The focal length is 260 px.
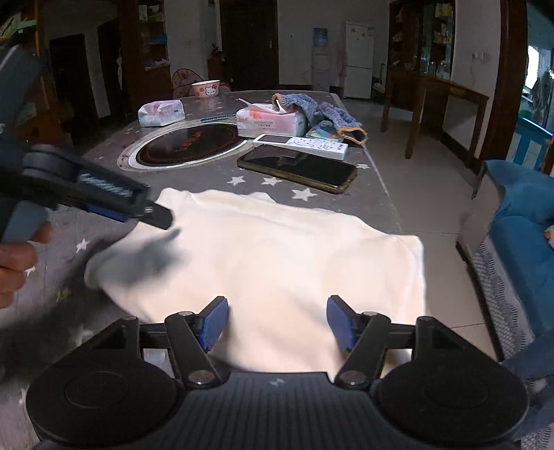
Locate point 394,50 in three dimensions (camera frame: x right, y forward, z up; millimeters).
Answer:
(2062, 3231, 3318)

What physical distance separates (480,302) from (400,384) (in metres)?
1.252

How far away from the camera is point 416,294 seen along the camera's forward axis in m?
0.172

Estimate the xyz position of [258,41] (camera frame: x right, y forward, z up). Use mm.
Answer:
(-332, 3600, 3548)

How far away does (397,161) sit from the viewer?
192.6 cm

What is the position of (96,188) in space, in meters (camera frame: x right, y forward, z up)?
(-0.100, 0.115, 0.029)

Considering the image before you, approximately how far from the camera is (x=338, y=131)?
402 millimetres

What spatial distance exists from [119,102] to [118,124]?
0.526 m

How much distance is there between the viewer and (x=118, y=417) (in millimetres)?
35

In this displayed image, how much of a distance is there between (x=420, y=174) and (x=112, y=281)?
2101 millimetres

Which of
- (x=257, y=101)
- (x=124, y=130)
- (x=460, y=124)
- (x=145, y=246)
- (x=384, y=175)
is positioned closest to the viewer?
(x=145, y=246)

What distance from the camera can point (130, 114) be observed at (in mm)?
3221

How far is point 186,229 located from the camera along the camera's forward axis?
0.734ft

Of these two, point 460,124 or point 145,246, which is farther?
point 460,124

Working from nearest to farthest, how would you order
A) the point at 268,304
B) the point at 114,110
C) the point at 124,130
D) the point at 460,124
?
the point at 268,304 → the point at 124,130 → the point at 460,124 → the point at 114,110

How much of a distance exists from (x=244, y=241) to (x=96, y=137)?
4280 millimetres

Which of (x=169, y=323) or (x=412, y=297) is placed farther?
(x=412, y=297)

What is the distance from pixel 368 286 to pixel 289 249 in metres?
0.067

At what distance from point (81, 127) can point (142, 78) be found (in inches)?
65.81

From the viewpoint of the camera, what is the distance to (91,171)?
109 mm

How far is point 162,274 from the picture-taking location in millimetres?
187

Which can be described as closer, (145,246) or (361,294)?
(361,294)

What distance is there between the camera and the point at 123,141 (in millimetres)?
541
